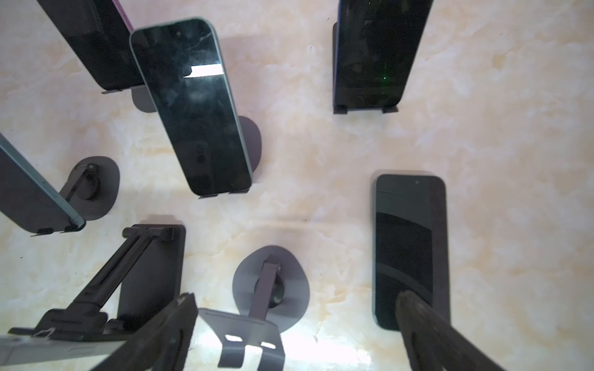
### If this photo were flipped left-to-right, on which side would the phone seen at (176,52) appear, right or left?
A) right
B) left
A

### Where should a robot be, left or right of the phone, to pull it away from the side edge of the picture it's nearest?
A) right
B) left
A

